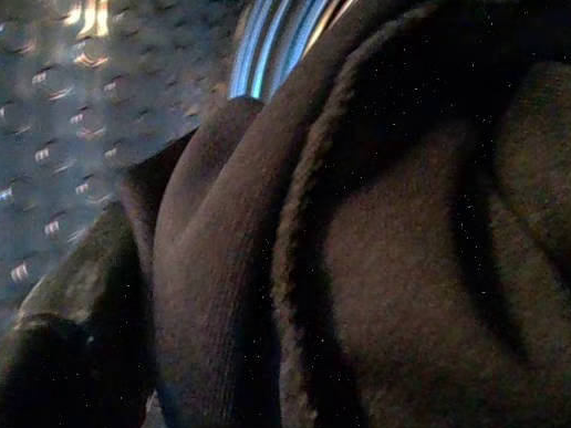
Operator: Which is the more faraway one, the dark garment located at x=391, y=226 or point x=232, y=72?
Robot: point x=232, y=72
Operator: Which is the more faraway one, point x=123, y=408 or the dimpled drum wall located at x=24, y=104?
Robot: the dimpled drum wall located at x=24, y=104
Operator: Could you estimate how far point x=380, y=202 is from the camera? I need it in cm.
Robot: ~6.2 cm
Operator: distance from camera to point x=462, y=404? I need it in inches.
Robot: ~2.3 in
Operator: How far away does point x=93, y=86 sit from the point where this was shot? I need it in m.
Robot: ~0.330 m
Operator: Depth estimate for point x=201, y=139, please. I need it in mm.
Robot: ~74 mm
